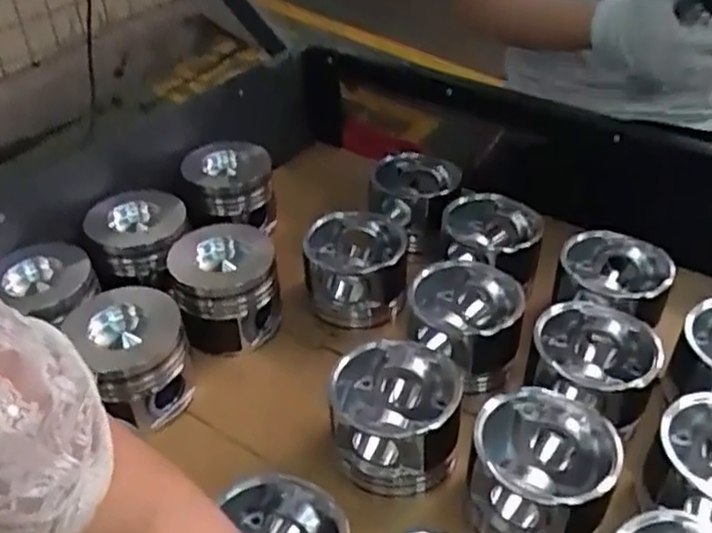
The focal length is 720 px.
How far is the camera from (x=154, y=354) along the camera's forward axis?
0.70m

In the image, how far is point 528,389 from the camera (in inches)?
23.68

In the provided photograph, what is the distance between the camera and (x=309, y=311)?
2.754 ft

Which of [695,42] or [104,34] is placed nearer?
[695,42]

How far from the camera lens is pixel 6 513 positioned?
10.82 inches

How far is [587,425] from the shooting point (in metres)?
0.57

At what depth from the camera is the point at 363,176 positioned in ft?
3.42

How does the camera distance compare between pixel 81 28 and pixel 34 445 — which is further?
pixel 81 28

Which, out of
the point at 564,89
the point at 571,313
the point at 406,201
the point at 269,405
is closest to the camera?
the point at 571,313

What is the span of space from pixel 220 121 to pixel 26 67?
153.7 centimetres

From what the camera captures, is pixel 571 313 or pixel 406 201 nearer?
pixel 571 313

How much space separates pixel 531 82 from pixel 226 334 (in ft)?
1.94

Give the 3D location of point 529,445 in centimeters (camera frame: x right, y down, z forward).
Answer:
(14.5, 15.0, 59.9)

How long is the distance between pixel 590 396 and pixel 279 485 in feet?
0.95

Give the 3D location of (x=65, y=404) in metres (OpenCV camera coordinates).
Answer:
(-0.112, 0.053, 0.275)

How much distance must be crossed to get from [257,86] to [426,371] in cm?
64.6

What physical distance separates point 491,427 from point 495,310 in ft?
0.51

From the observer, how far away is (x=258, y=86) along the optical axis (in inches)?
44.60

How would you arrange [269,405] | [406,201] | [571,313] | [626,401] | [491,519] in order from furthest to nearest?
[406,201], [269,405], [571,313], [626,401], [491,519]

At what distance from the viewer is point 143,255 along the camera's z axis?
0.82 m

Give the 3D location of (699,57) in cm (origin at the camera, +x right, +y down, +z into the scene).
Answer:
(36.9, -22.5, 76.8)

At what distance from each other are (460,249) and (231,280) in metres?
0.25

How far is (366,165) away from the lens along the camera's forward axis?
41.28 inches
